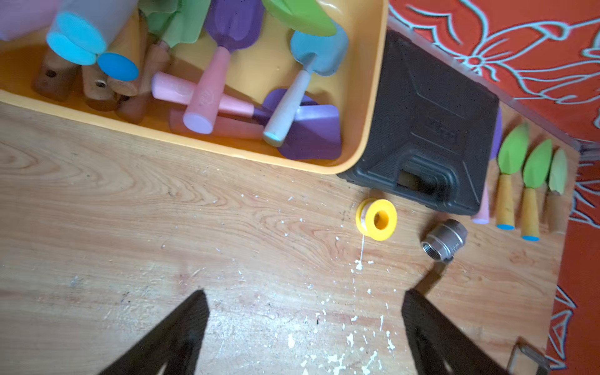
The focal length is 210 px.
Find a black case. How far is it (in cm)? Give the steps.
Location: (423, 160)
Edge pixels: (406, 197), (451, 68)
Size in the image = sqrt((451 - 406)^2 + (197 - 68)^2) = 137 px
Real size ≈ 18.3 cm
Depth = focal length * real size / size in the image = 210 * 18.3 / 137 = 28.1 cm
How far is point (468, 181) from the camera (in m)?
0.310
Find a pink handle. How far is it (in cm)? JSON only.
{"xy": [203, 107], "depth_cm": 19.1}
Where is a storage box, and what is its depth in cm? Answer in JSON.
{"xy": [263, 68], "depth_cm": 27.6}
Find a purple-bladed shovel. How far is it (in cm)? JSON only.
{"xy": [234, 17], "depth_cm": 25.2}
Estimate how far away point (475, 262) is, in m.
0.409
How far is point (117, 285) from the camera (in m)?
0.235
